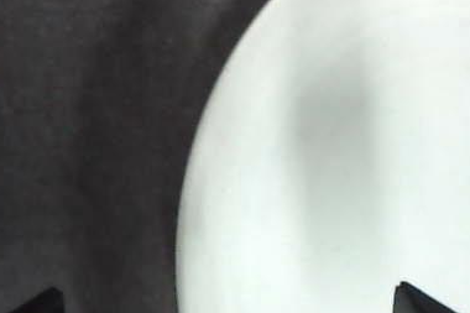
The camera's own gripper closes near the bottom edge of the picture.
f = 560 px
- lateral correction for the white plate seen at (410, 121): right
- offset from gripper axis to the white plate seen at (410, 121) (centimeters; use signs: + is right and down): [5.7, -2.1]
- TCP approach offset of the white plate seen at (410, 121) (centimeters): 7.0
